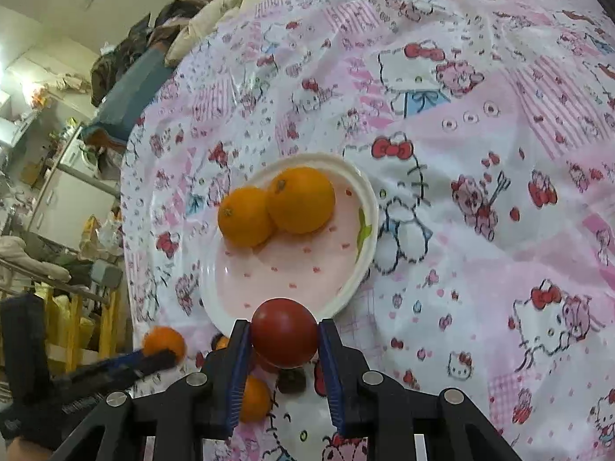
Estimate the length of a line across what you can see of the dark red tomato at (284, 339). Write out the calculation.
Real size ~ 3.2 cm
Edges: (283, 298), (285, 367)
Size in the image = sqrt((285 - 283)**2 + (367 - 298)**2) = 69 px
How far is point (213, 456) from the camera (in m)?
0.220
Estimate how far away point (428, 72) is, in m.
0.214
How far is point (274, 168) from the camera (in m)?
0.297
